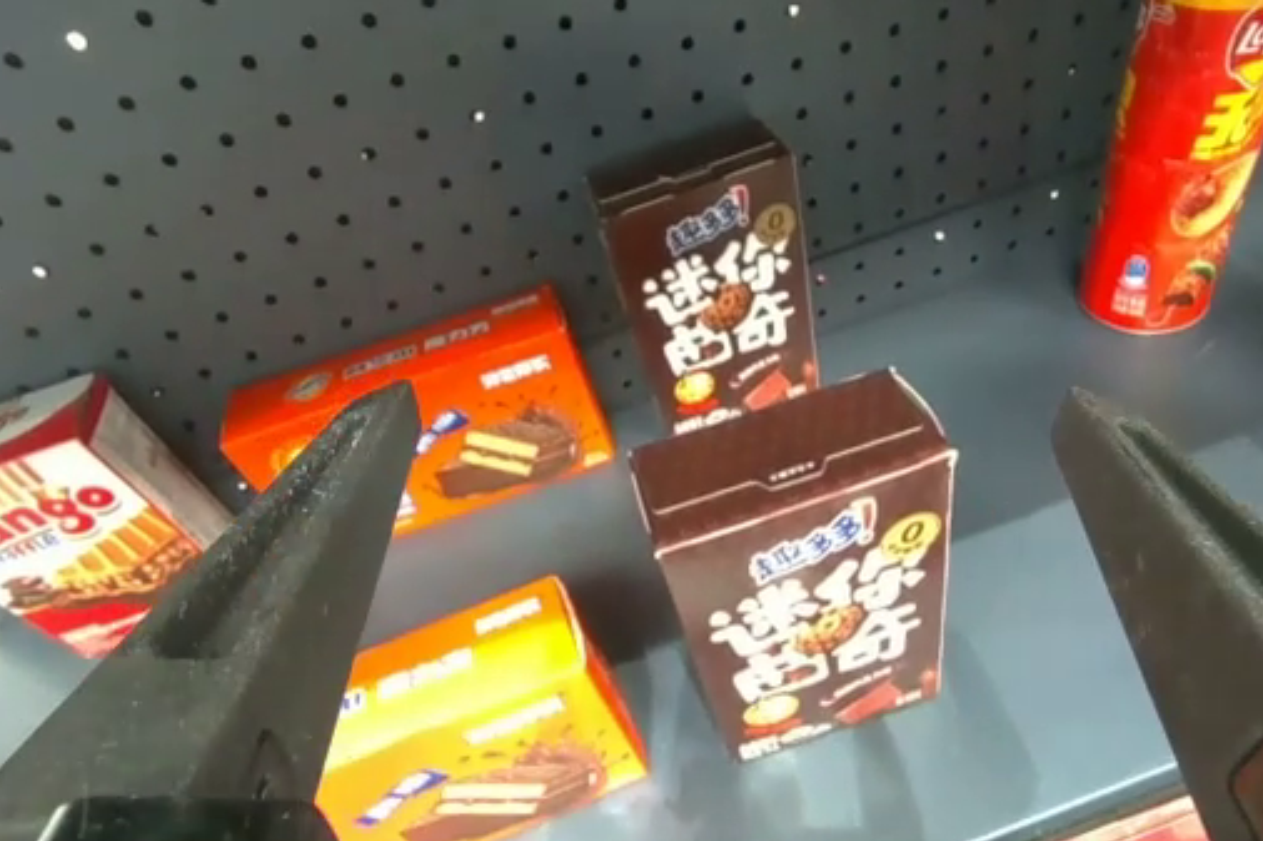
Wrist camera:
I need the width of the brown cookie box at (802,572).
8.9 centimeters
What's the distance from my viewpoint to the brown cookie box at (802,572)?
25.0 centimeters
